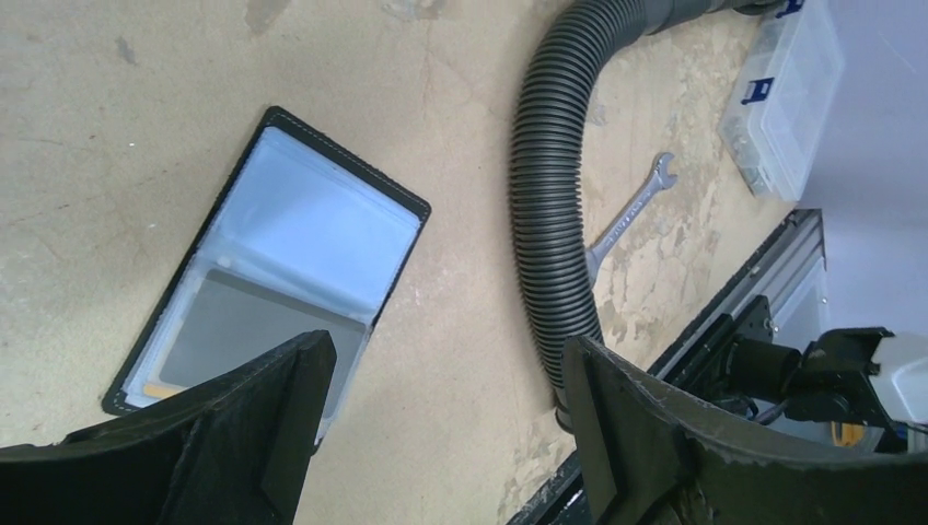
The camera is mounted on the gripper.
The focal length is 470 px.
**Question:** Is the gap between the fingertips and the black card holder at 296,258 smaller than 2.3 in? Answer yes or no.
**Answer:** no

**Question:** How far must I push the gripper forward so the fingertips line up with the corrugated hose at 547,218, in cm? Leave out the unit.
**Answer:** 14.7

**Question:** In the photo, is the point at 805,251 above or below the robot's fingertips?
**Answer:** above

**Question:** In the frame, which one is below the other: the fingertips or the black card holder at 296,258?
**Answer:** the fingertips

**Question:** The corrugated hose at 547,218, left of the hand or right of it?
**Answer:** right

